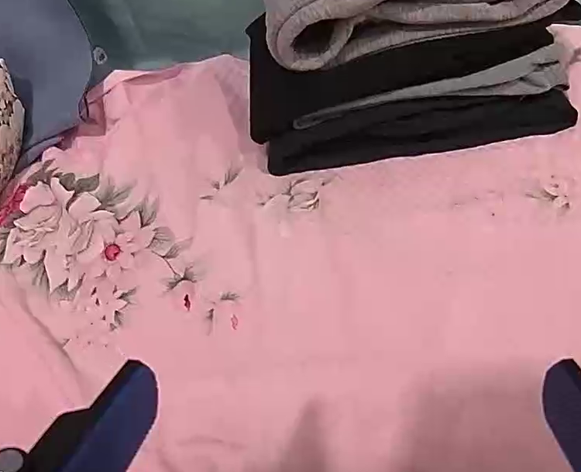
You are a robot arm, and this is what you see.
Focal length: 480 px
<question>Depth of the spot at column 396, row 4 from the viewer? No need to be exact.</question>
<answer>approx. 0.30 metres</answer>
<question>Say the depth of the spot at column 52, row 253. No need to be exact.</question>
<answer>approx. 0.37 metres</answer>
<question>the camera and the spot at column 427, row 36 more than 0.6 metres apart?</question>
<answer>no</answer>
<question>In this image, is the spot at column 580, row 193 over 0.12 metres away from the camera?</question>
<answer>yes</answer>
